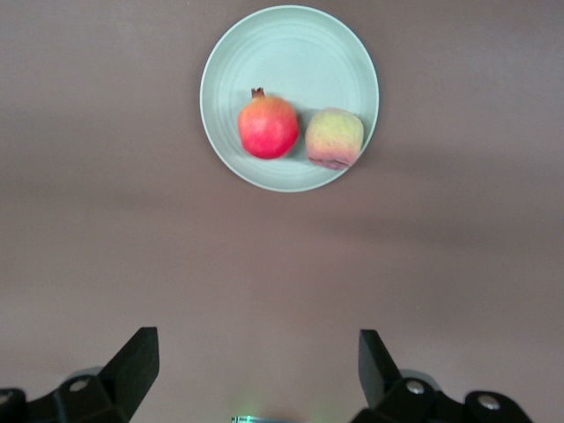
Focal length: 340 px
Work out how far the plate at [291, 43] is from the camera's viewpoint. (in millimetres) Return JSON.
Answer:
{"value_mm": 427}
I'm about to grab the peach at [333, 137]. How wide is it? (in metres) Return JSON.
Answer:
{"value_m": 0.072}
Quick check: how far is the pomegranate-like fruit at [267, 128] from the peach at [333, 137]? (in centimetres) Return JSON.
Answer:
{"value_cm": 8.0}
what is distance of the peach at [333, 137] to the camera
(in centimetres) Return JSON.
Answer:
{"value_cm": 40.5}
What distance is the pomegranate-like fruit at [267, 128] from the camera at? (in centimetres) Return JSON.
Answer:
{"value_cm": 38.5}
